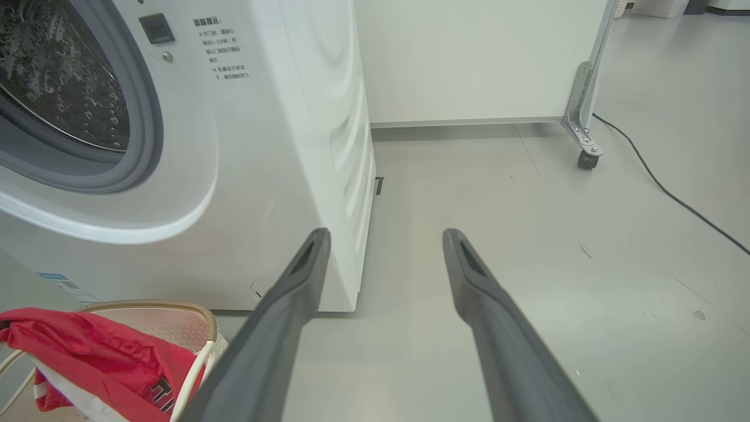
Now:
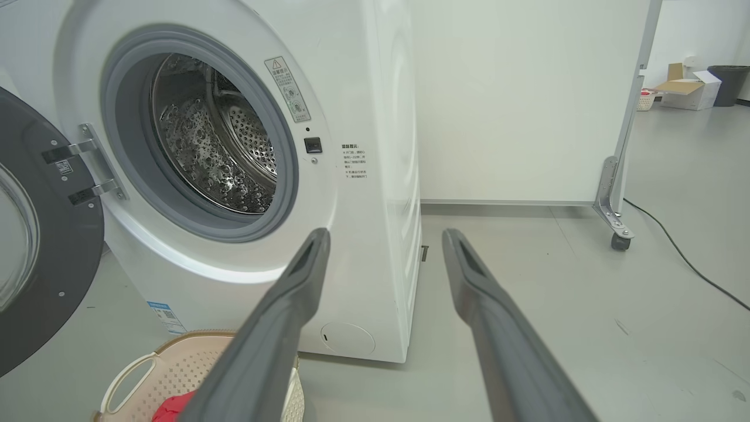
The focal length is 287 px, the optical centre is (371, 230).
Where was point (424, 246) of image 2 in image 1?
[379, 177]
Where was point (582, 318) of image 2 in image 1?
[544, 247]
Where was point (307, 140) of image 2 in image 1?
[145, 22]
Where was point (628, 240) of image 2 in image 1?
[596, 158]
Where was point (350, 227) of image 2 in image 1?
[246, 159]
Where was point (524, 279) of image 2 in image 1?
[486, 208]
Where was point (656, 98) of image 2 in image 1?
[628, 5]
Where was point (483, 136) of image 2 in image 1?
[441, 36]
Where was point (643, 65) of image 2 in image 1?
out of view
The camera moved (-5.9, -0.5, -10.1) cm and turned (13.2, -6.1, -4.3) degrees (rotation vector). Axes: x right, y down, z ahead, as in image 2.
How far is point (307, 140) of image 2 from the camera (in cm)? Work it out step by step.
Same point in image 1: (145, 22)
Lens distortion: too large to triangulate
Depth ≈ 37.3 cm
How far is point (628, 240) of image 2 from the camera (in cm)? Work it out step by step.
Same point in image 1: (596, 158)
Lens distortion: too large to triangulate
Depth ≈ 76.0 cm
